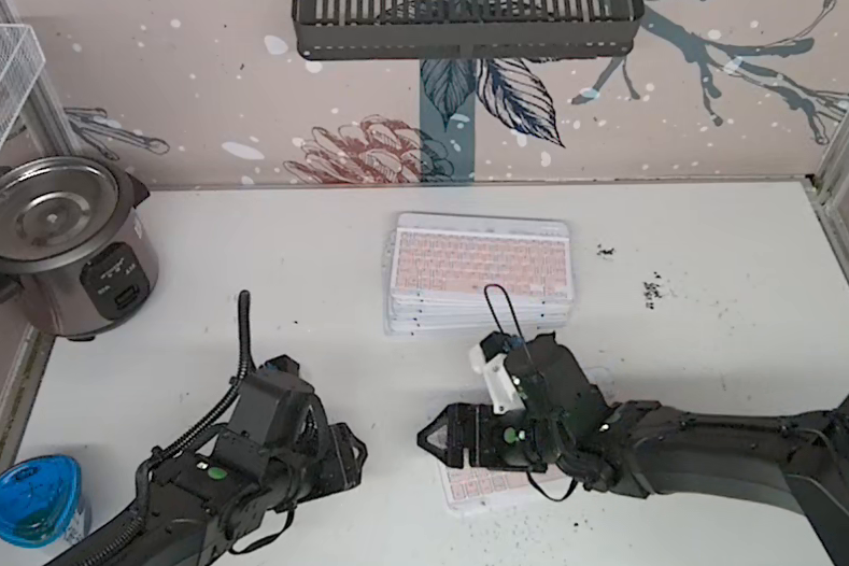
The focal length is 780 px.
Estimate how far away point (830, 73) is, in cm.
112.4
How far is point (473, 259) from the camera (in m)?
1.096
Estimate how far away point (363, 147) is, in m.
1.231
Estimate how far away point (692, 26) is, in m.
1.078
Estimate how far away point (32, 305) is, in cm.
100.9
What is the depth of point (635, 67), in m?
1.123
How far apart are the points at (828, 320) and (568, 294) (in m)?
0.364
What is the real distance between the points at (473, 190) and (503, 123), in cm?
11.8
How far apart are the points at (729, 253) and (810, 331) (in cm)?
15.6
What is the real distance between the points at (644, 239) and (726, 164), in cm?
21.6
